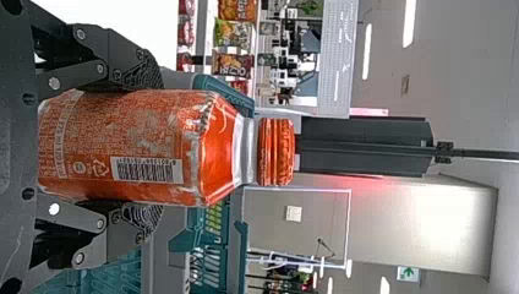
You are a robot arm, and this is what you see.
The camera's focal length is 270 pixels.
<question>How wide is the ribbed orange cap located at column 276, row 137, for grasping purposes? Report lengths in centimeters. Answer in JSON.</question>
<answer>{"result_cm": 2.1}</answer>
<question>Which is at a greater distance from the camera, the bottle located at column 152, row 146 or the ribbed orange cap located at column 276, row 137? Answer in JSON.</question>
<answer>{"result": "ribbed orange cap"}</answer>
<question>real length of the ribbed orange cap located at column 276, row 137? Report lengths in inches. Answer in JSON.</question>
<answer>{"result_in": 1.4}</answer>
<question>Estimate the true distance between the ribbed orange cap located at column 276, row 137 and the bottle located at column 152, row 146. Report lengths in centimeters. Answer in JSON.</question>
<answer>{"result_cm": 6.3}</answer>
